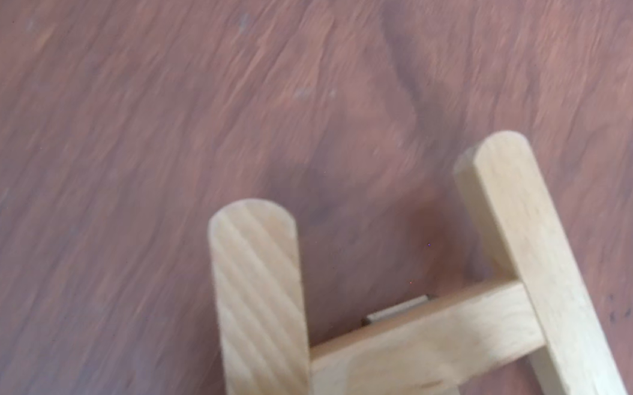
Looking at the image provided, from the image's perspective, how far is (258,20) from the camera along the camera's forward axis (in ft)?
0.45

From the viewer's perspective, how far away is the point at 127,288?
0.12 m

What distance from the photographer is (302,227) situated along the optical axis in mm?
129

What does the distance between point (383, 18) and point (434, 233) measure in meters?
0.07

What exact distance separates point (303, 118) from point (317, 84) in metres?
0.01

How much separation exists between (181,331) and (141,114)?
0.193ft

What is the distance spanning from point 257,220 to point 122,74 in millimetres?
68

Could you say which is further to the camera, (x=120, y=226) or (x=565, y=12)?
(x=565, y=12)

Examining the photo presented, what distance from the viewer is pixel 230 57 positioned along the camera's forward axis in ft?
0.44

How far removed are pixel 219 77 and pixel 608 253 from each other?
0.511 ft

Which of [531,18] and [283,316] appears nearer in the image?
[283,316]

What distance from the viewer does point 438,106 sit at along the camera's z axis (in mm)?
142

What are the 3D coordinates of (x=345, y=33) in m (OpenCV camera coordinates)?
(0.011, -0.052, 0.142)

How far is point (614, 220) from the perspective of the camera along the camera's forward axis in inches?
5.72

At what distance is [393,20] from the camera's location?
5.74 inches

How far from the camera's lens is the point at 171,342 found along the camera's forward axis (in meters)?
0.12

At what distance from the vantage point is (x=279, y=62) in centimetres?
13.7

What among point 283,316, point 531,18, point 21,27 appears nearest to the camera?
point 283,316

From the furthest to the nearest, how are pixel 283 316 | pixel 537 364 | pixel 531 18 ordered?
pixel 531 18
pixel 537 364
pixel 283 316

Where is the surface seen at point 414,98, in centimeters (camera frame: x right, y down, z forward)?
(3.5, -3.3, 14.2)

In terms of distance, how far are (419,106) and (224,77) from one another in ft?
0.21

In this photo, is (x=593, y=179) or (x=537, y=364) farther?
(x=593, y=179)

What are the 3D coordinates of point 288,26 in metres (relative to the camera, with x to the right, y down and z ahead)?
(-0.008, -0.052, 0.139)
